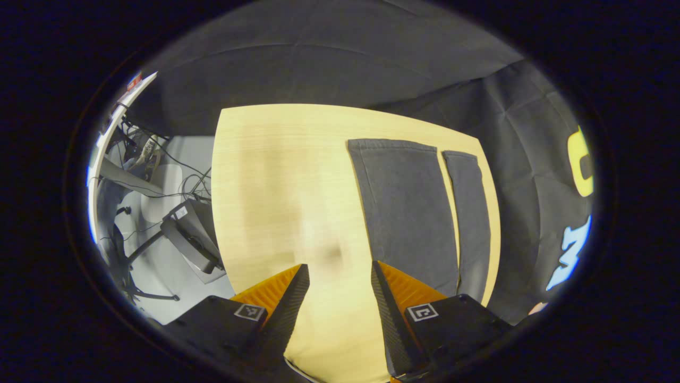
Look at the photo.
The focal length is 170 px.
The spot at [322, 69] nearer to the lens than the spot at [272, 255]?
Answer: No
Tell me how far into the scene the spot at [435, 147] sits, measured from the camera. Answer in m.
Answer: 0.348 meters
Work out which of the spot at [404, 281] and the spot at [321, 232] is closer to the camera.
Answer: The spot at [404, 281]
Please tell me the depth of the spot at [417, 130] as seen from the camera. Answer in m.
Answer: 0.343 meters
